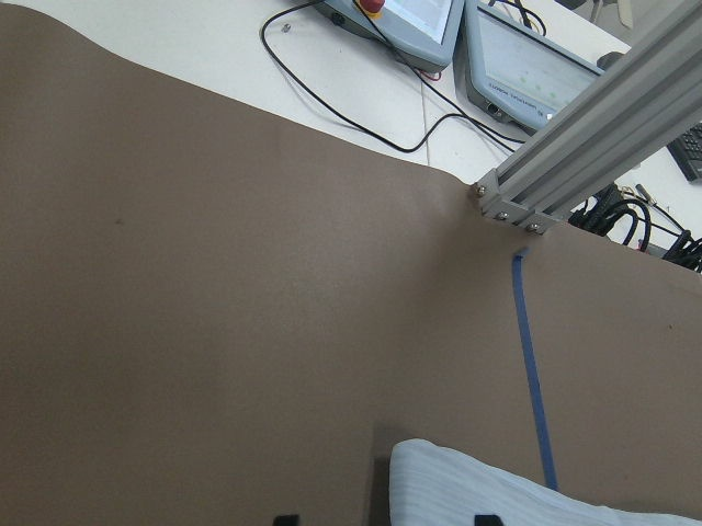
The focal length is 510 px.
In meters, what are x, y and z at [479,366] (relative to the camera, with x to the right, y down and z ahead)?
(0.085, 0.067, 0.338)

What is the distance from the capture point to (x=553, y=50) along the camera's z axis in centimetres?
83.4

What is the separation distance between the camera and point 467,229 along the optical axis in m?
0.397

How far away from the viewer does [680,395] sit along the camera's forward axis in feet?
1.404

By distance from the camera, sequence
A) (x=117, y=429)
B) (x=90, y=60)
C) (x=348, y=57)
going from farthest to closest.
1. (x=348, y=57)
2. (x=90, y=60)
3. (x=117, y=429)

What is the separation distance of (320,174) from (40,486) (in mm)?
237

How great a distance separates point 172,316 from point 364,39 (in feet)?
1.675

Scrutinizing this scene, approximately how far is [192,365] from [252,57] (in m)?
0.392

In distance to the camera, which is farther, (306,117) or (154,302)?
(306,117)

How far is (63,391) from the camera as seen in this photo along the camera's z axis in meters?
0.221

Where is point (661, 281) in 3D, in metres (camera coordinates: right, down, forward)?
(0.306, 0.015, 0.501)

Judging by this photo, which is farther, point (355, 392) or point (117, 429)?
point (355, 392)

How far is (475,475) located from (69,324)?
0.222 m

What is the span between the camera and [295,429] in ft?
0.858

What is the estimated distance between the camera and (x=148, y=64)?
0.469 meters

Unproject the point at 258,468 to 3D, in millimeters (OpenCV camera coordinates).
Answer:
(-45, 97, 244)

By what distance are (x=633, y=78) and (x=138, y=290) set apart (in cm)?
30.6

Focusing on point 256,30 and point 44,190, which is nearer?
point 44,190

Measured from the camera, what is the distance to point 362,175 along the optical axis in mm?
371

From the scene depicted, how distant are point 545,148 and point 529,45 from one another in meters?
0.540

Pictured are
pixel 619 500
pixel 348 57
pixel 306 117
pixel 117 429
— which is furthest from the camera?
pixel 348 57

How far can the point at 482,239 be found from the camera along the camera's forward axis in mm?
399

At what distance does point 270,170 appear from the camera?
1.094 ft
